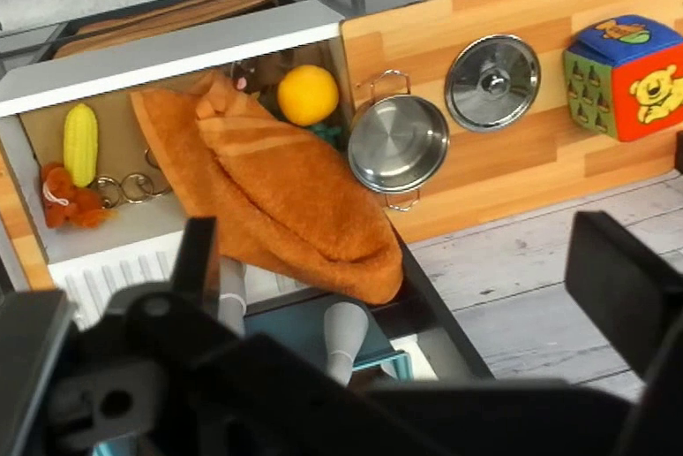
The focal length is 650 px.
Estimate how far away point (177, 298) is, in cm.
11.8
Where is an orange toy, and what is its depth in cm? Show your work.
Position in the image: (71, 201)
Opposite edges: (43, 195), (99, 194)
Apparent size = √((99 − 43)² + (195 − 194)²) = 56 px
Real size ≈ 5.3 cm
Distance = focal length × real size / apparent size = 650 × 5.3 / 56 = 61.5 cm
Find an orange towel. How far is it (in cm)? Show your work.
Position in the image: (278, 199)
Opposite edges: (133, 106), (402, 281)
Apparent size = √((402 − 133)² + (281 − 106)²) = 321 px
Real size ≈ 29.9 cm
Distance = focal length × real size / apparent size = 650 × 29.9 / 321 = 60.5 cm
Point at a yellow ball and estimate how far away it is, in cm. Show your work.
Position in the image: (309, 94)
Opposite edges: (280, 108), (334, 81)
Apparent size = √((334 − 280)² + (108 − 81)²) = 60 px
Real size ≈ 5.8 cm
Distance = focal length × real size / apparent size = 650 × 5.8 / 60 = 62.8 cm
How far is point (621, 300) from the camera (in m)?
0.138
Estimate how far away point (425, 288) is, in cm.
53.0
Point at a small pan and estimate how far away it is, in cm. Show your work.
Position in the image: (397, 145)
Opposite edges: (365, 187), (422, 98)
Apparent size = √((422 − 365)² + (187 − 98)²) = 106 px
Real size ≈ 9.6 cm
Distance = focal length × real size / apparent size = 650 × 9.6 / 106 = 58.9 cm
